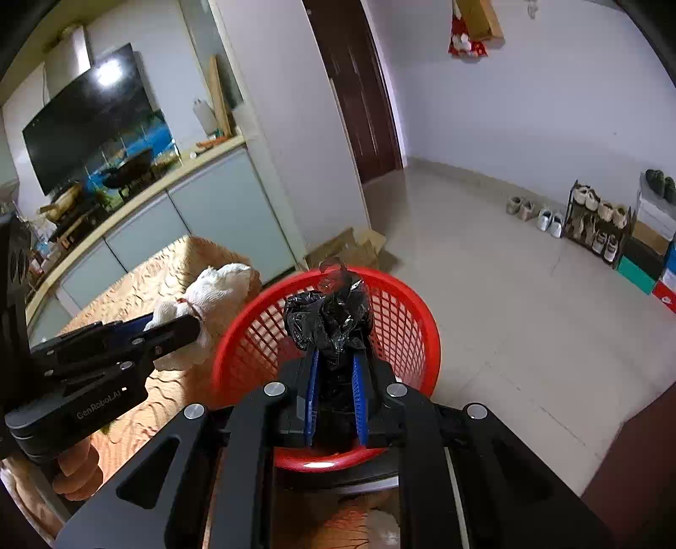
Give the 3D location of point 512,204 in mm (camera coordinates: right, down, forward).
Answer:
(1068, -439, 1263)

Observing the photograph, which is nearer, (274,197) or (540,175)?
(274,197)

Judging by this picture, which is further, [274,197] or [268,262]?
[268,262]

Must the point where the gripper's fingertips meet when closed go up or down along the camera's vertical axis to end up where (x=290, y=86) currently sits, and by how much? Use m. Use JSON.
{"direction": "up", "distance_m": 0.672}

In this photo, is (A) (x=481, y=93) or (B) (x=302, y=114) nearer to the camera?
(B) (x=302, y=114)

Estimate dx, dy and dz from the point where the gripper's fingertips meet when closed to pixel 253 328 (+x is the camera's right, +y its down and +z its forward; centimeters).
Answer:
(-9.2, 2.0, 14.2)

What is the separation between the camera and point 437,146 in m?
1.782

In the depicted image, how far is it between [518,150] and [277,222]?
154.1 cm

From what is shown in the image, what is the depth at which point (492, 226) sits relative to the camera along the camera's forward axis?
1.266m

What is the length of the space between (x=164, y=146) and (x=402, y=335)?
5.313ft

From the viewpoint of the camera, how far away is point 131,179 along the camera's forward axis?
0.902m

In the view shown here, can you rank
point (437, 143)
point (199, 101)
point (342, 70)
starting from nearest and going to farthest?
point (199, 101) → point (342, 70) → point (437, 143)

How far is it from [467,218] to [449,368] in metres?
0.965

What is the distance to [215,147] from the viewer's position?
0.912m

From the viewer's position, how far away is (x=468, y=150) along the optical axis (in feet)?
5.111

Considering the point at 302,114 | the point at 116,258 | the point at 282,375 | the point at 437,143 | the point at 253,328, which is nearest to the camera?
the point at 282,375

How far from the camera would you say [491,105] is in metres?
1.157

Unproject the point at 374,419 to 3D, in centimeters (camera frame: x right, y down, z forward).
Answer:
(1.1, 4.1, 6.7)

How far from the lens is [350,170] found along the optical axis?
3.191 feet

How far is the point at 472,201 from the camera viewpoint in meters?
1.494

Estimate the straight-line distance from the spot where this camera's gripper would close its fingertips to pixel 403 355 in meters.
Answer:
0.178

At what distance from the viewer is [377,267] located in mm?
1101

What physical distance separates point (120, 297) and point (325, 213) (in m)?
0.795

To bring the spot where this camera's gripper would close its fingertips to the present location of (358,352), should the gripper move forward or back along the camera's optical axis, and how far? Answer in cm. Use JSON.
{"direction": "back", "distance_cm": 2.9}

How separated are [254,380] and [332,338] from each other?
191 mm

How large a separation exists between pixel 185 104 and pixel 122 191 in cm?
62.4

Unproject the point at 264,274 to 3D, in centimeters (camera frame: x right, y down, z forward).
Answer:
(-37.0, -1.4, 132.0)
